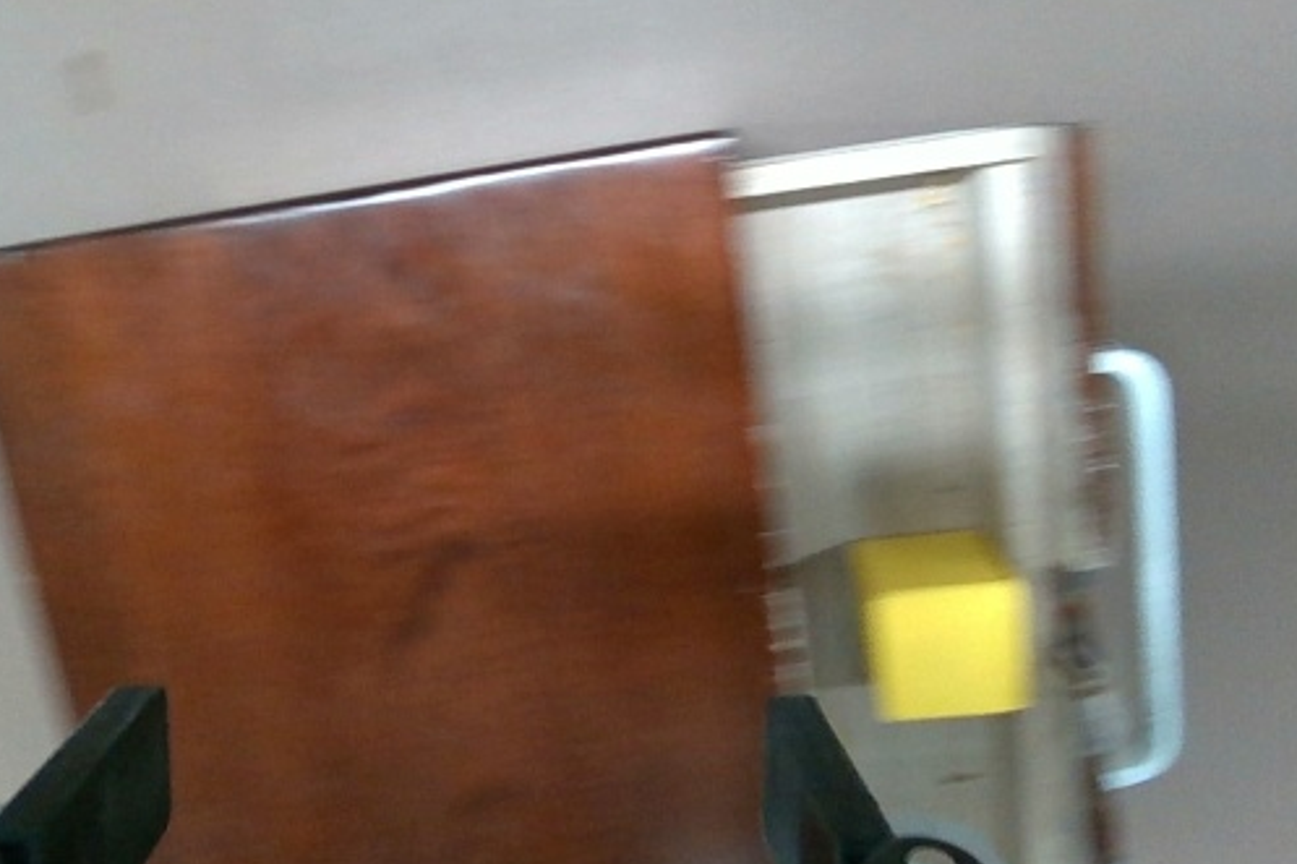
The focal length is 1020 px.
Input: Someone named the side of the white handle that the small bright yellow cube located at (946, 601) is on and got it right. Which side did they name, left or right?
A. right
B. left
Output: B. left
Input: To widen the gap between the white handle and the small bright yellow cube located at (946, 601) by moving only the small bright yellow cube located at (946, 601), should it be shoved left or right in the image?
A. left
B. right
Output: A. left
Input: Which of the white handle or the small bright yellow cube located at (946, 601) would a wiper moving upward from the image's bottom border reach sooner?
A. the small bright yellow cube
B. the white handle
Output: A. the small bright yellow cube
